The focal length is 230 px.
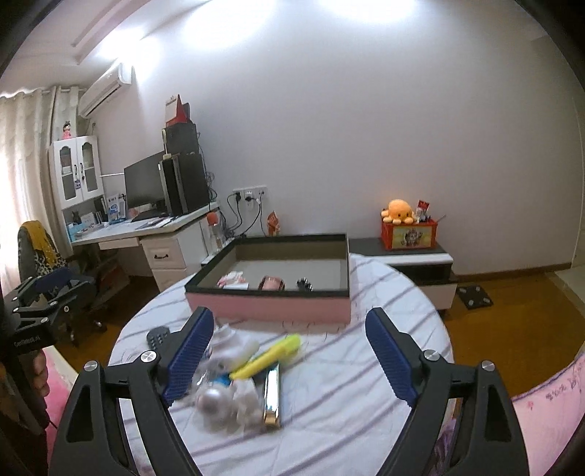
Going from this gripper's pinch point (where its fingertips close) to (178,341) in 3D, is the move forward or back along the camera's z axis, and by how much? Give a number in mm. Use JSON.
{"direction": "back", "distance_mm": 51}

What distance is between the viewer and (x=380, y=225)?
4.563ft

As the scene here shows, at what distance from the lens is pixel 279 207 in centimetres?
148.0

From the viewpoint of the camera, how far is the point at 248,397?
18.0 centimetres

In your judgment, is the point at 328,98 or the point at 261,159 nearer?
the point at 328,98

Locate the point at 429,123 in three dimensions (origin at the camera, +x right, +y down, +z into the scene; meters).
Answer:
(0.893, -0.803, 1.047)

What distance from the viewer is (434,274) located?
1065mm

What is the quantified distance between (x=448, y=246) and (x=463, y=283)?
351 mm

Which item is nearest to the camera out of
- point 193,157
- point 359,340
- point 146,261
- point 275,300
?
point 359,340

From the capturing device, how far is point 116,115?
140.0 cm

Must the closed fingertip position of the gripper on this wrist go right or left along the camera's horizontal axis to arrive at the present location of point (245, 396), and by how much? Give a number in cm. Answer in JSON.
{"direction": "left", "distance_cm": 4.1}

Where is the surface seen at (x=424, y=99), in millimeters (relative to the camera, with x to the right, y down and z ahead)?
(859, -953, 989)

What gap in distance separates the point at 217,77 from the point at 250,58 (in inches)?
10.52

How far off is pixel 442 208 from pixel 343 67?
1119mm

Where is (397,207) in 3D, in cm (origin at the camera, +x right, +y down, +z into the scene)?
(61.2, -24.3, 113.9)

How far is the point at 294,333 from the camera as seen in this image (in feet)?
1.031

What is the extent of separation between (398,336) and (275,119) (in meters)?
1.457

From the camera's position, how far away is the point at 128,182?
1.451 m

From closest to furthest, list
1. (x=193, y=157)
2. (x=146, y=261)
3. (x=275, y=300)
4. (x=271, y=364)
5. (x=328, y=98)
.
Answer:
(x=271, y=364) < (x=275, y=300) < (x=328, y=98) < (x=193, y=157) < (x=146, y=261)

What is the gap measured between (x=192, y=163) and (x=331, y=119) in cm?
90.7

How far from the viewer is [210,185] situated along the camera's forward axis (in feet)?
4.958

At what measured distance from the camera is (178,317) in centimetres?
37.1

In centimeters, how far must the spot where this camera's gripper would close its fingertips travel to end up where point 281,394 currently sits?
15.3

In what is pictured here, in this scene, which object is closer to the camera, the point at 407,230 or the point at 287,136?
the point at 407,230

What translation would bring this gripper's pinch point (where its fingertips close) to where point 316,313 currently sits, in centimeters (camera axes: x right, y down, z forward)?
(4.0, 5.5, 19.3)

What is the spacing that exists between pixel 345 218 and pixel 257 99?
974mm

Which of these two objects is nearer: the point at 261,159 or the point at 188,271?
the point at 188,271
